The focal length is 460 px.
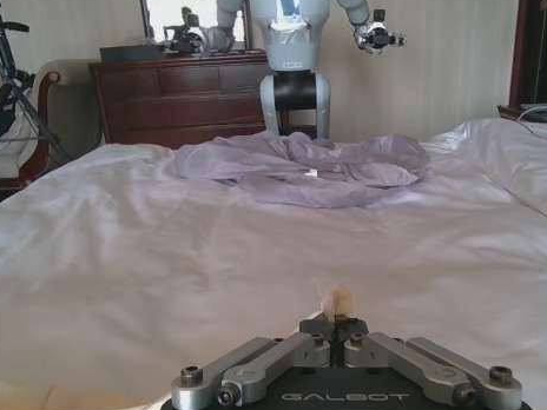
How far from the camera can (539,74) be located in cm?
299.4

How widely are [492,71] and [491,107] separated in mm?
253

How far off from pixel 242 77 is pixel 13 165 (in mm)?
1421

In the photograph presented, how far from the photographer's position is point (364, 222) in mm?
768

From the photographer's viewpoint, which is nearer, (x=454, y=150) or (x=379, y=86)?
(x=454, y=150)

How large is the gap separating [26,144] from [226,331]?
8.791 feet

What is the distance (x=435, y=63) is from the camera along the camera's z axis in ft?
10.359

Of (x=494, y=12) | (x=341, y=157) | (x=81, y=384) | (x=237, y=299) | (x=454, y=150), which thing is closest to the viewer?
(x=81, y=384)

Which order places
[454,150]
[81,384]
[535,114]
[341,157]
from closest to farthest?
[81,384] → [341,157] → [454,150] → [535,114]

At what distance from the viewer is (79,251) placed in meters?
0.706

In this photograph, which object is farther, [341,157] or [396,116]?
[396,116]

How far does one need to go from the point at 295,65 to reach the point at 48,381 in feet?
4.934

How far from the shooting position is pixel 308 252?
65.3cm

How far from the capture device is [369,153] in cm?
107.5

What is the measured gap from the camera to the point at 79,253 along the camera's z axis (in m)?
0.701

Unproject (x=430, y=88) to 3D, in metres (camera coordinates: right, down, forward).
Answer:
(1.114, -0.821, 3.215)

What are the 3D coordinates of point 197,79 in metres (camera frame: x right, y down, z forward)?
(-0.450, -0.751, 2.834)

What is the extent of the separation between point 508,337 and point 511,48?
3.238 m

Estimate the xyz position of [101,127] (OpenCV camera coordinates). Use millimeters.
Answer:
(-1124, -507, 3148)

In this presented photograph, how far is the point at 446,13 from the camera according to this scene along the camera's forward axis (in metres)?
3.051

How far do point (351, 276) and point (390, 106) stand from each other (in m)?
2.913

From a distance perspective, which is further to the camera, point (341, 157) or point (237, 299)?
point (341, 157)

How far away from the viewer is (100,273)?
62.1cm
